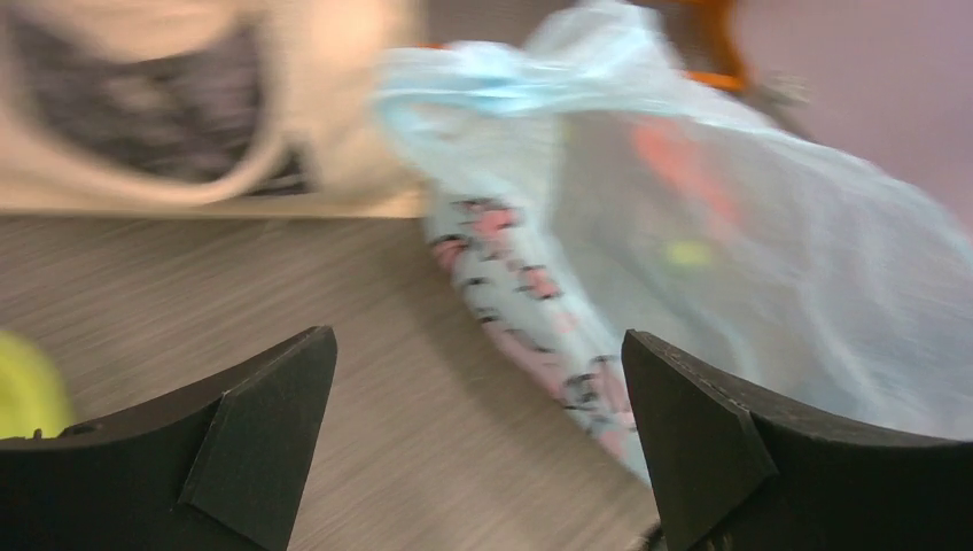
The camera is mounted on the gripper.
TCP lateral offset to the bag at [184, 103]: Left by 13.2 cm.
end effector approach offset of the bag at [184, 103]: 11.9 cm.
